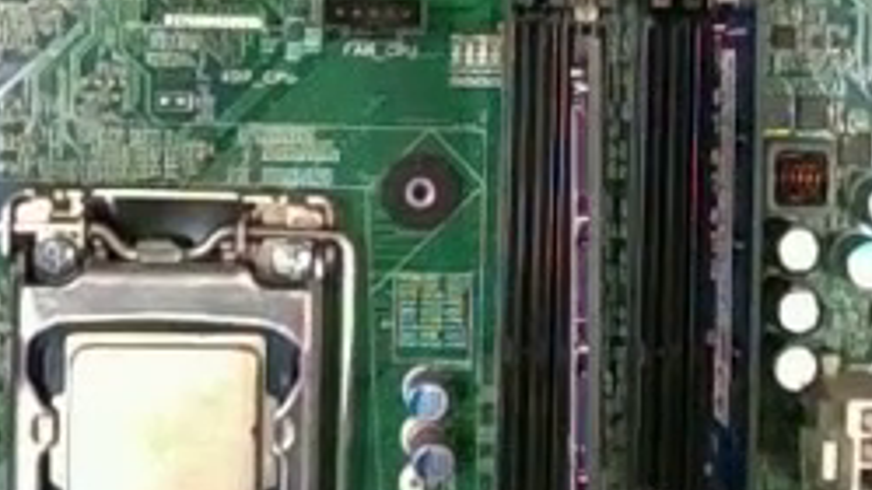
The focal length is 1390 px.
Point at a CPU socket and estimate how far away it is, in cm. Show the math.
Pixel: (176, 386)
Opposite edges: (10, 411), (329, 419)
Apparent size = √((329 − 10)² + (419 − 411)²) = 319 px
Physical size ≈ 4.8 cm
Distance from the camera = focal length × physical size ÷ apparent size = 1390 × 4.8 ÷ 319 = 20.9 cm
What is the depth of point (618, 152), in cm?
21.1
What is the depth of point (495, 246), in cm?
21.9
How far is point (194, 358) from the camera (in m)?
0.210
